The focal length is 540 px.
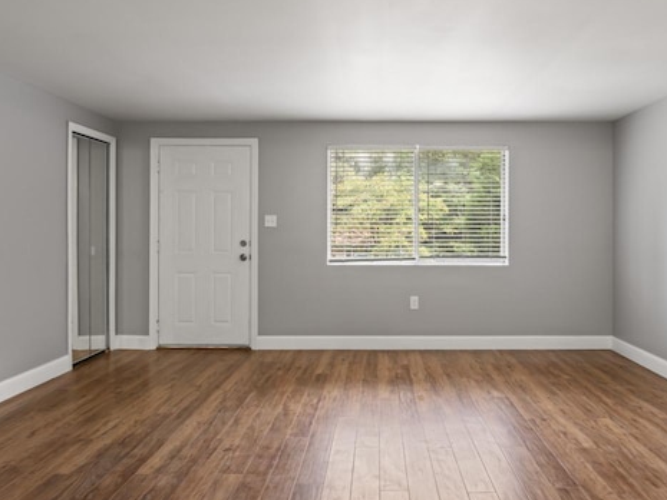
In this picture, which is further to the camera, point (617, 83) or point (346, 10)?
point (617, 83)

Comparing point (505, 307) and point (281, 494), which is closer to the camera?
point (281, 494)

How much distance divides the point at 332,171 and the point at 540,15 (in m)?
3.18

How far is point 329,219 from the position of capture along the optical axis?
18.8 feet

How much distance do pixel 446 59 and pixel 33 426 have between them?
11.7 ft

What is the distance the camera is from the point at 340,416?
3645mm

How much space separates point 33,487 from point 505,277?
440 centimetres

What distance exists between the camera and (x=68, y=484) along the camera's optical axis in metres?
2.73

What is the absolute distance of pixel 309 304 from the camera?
5732 millimetres

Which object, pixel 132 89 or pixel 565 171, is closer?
pixel 132 89

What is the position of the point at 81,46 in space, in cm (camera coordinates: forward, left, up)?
(350, 158, 128)

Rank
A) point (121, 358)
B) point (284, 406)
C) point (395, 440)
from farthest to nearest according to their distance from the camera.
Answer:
point (121, 358) > point (284, 406) > point (395, 440)

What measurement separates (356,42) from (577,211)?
3.44m

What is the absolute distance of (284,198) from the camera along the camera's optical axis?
5.74 metres

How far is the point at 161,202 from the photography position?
5.87 m

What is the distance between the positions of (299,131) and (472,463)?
391 centimetres

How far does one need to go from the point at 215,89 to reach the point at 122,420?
2.59m

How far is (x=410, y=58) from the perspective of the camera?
11.5ft

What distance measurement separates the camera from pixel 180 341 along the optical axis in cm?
590

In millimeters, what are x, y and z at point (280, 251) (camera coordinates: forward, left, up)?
(5750, 552, -13)

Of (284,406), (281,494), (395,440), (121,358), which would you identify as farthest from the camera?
(121,358)

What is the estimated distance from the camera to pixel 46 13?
299 centimetres

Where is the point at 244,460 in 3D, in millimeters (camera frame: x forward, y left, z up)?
(2976, 474, -1138)
